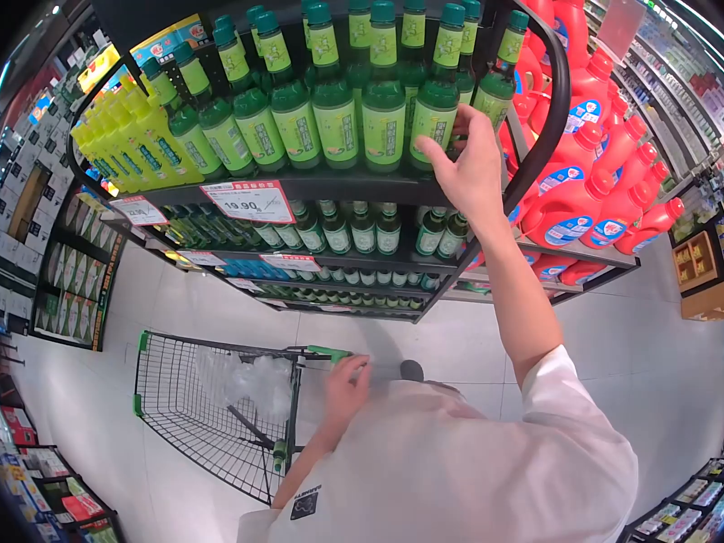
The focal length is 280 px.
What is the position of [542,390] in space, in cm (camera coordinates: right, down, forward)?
(19.9, 13.2, 24.0)

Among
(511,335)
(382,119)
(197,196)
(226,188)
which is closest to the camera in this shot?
(382,119)

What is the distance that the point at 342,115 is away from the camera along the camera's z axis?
10.91 inches

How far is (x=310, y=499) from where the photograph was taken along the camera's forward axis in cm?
21.6

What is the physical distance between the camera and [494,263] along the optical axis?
0.293m

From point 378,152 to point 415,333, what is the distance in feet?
4.243

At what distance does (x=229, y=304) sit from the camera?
165.6 centimetres

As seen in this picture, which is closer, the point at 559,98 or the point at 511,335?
the point at 559,98

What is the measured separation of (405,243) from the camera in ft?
2.054

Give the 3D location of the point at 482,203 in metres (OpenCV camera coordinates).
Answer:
(0.128, -0.073, 0.271)

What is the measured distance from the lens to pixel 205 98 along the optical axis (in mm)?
248

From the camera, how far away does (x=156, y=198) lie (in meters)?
0.481

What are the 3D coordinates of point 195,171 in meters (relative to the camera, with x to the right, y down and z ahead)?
(-0.269, -0.160, 0.367)

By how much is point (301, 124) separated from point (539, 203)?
62.5 centimetres

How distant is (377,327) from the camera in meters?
1.510

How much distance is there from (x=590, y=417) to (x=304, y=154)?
17.82 inches

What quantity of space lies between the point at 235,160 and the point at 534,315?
17.58 inches

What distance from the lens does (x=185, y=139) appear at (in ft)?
0.958

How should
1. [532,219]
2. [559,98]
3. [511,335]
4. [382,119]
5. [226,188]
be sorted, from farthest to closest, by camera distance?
[532,219]
[226,188]
[511,335]
[382,119]
[559,98]

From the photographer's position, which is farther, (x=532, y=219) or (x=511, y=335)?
(x=532, y=219)

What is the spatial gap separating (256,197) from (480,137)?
0.322 meters

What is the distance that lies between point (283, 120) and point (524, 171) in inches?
11.67
